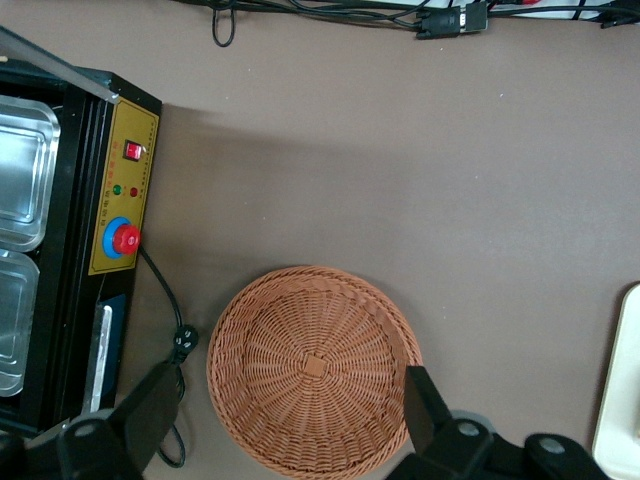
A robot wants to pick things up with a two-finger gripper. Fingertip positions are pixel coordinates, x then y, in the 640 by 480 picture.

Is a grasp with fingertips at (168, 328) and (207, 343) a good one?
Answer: Yes

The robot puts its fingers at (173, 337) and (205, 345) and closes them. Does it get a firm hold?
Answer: Yes

